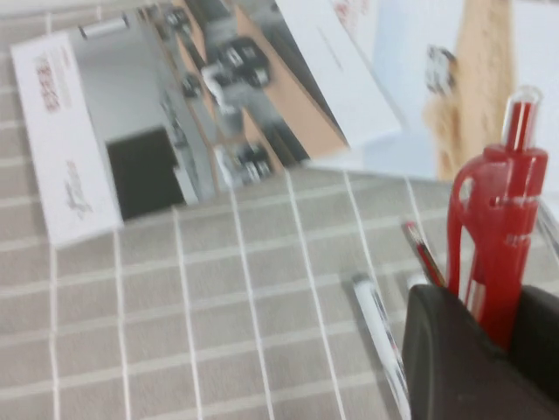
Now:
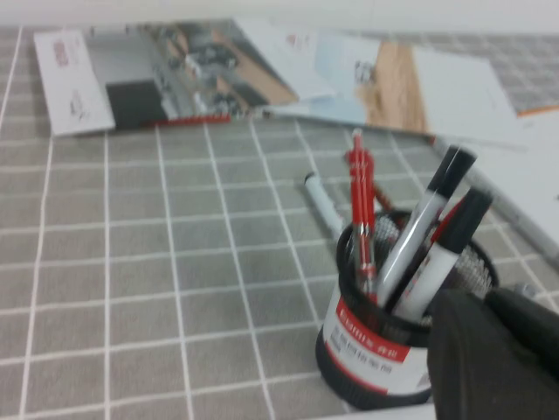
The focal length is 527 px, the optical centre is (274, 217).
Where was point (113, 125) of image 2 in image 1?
[120, 224]
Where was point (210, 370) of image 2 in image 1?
out of view
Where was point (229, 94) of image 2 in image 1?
[259, 147]
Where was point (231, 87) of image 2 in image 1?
[261, 132]
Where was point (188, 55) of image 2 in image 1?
[205, 69]
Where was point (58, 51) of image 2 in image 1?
[44, 82]
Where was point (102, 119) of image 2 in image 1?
[107, 214]
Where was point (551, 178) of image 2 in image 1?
out of view
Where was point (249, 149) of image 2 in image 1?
[285, 225]
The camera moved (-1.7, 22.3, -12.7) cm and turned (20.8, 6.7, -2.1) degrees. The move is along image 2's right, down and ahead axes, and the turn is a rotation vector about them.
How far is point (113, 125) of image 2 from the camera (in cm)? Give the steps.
In image 1: (120, 224)
Lens distortion: small
Corrected for the turn = (120, 224) rotated by (-20.8, -6.7, 2.1) degrees = (31, 423)
Disparity in y = 423 − 125 = 298 px
Pixels from centre = 423 − 217 = 206 px
Depth = (focal length × move down − pixels from centre × move ahead) / disparity = (527 × 22.3 − 206 × (-12.7)) / 298 = (11752.1 − (-2616.2)) / 298 = 14368.3 / 298 = 48.2 cm
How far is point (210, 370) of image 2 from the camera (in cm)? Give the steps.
In image 1: out of view, so can't triangulate
Depth ≈ 34.4 cm
